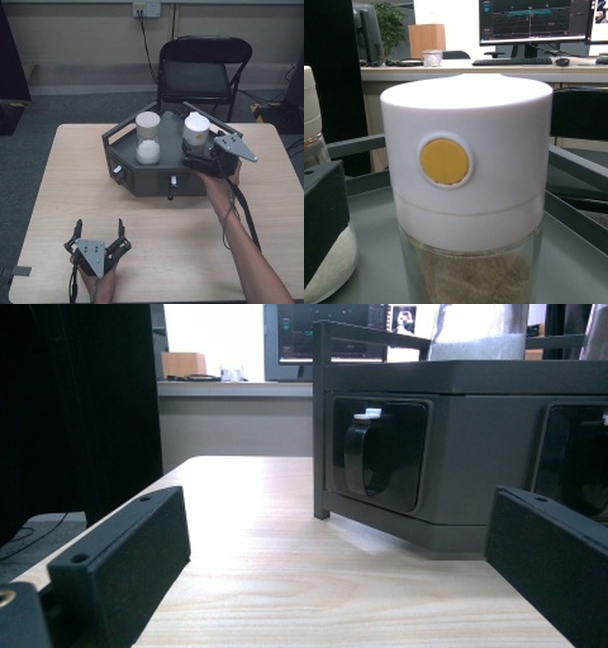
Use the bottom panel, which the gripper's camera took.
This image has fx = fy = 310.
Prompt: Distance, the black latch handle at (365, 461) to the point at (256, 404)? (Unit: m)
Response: 1.494 m.

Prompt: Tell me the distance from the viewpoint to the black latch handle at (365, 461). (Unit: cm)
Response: 18.2 cm.

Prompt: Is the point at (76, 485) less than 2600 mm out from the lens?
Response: Yes.

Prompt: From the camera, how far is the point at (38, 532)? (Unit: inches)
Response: 56.4 in.

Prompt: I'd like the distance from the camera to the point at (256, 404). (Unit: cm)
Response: 160.4 cm.

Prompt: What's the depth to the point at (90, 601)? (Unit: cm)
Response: 6.1 cm.

